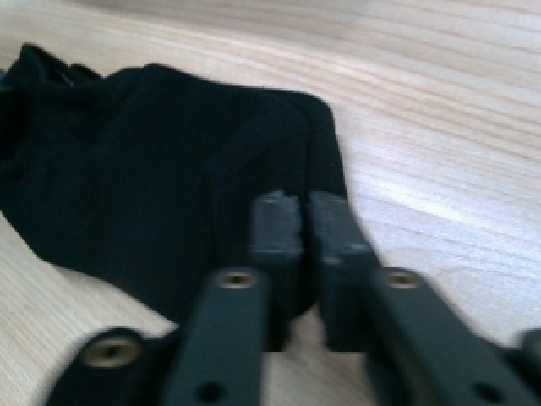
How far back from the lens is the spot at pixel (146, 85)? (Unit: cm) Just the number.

16.1

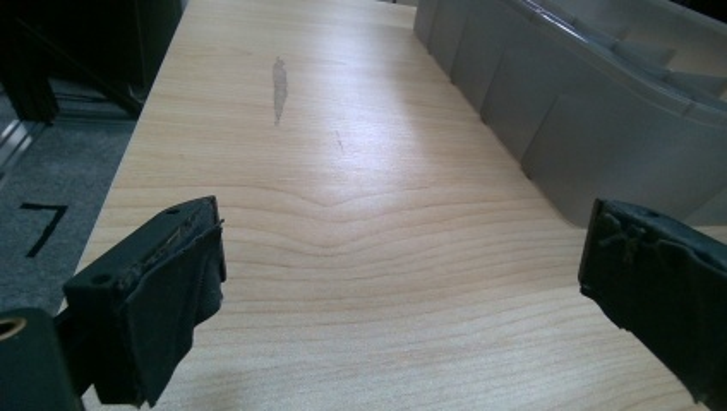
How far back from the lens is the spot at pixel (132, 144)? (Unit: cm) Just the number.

17.7

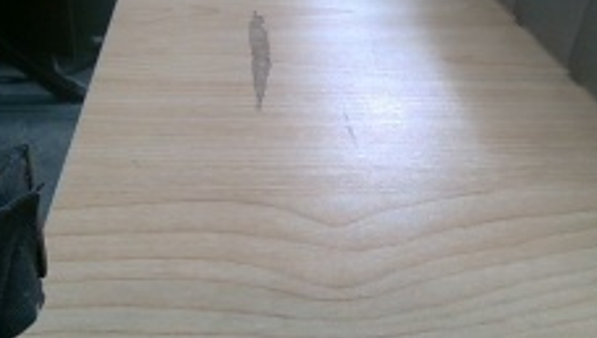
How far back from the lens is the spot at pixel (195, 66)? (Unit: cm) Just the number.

25.1

